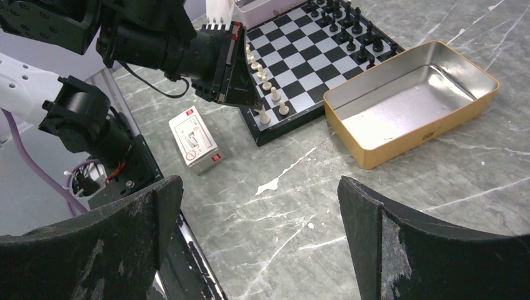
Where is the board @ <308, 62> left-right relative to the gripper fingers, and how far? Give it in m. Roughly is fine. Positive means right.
0.07
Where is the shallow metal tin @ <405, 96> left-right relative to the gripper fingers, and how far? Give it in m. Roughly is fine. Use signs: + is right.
0.21
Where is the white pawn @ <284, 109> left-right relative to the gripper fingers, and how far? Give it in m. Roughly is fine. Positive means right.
0.03
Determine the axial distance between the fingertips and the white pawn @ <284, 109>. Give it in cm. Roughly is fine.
24
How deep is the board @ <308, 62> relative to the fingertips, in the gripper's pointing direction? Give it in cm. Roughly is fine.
34
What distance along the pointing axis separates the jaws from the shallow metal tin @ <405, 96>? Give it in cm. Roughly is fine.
24
